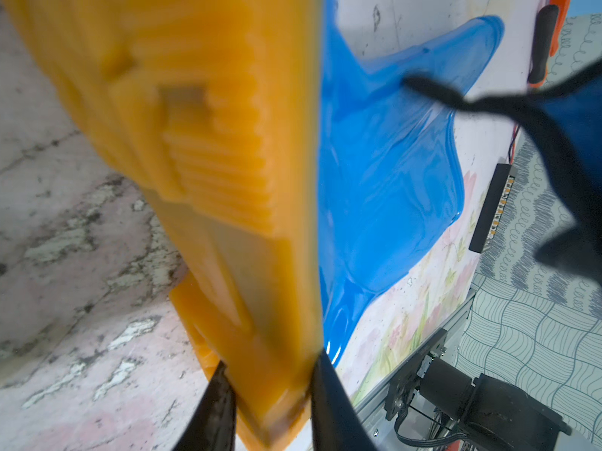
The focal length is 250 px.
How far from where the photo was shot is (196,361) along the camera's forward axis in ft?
0.410

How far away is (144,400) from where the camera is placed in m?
0.110

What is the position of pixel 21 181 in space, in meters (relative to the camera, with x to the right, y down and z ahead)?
(-0.079, -0.012, 0.063)

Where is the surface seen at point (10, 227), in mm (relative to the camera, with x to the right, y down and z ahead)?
(-84, 1, 64)

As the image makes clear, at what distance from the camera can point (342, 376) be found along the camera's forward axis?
0.835 feet

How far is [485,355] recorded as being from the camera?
2.098 ft

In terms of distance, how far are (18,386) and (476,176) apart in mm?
460

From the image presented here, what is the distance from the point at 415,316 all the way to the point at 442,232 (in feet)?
0.406

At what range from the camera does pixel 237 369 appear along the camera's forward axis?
0.076 m

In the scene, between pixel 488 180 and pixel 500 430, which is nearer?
pixel 500 430

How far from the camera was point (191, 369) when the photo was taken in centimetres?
12.4

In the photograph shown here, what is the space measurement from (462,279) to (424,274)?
22.3 centimetres

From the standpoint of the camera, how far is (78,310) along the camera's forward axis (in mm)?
82

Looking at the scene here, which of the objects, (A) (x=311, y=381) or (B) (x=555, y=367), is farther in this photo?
(B) (x=555, y=367)

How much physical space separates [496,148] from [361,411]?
392 millimetres

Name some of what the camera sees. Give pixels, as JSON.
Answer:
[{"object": "cloth", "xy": [601, 136]}]

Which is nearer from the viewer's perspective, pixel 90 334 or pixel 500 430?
pixel 90 334

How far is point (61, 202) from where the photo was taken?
0.070 m
